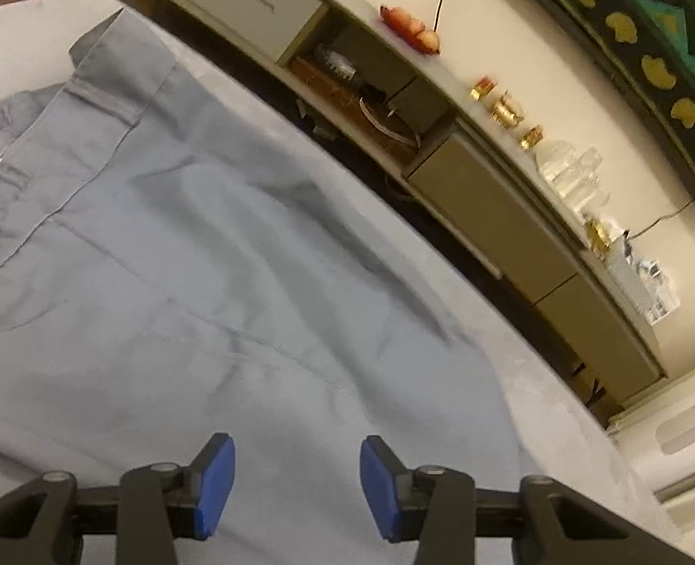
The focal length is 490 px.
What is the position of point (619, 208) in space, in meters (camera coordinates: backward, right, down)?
(-1.574, 1.008, -0.293)

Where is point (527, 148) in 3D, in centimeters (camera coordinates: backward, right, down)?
(-154.8, 62.3, -47.0)

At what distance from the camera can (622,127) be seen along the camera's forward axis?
142.3cm

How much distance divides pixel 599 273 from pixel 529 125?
548 mm

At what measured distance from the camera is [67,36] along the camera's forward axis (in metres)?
0.324

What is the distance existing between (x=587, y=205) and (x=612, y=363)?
557 mm

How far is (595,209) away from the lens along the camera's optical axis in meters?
1.559

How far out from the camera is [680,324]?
1.712 metres

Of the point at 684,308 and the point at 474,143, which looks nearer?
the point at 474,143

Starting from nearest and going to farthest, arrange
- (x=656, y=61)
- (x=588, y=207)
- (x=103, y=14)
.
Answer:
1. (x=103, y=14)
2. (x=656, y=61)
3. (x=588, y=207)

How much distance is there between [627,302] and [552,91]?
784 mm

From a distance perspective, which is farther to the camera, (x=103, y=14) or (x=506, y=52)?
(x=506, y=52)

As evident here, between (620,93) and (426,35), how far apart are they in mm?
664

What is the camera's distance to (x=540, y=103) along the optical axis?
148.1 cm

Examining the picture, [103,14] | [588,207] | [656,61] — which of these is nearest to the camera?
[103,14]

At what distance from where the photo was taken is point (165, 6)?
4.697ft

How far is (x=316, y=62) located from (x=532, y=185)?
0.757m

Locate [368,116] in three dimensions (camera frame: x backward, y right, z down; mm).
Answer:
(-1429, 70, -510)

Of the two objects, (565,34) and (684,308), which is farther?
(684,308)

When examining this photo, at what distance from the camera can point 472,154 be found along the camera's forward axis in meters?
1.299

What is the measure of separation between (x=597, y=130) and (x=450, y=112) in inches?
21.90

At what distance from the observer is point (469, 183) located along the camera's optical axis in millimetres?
1348

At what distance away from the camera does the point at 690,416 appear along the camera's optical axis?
1509 mm
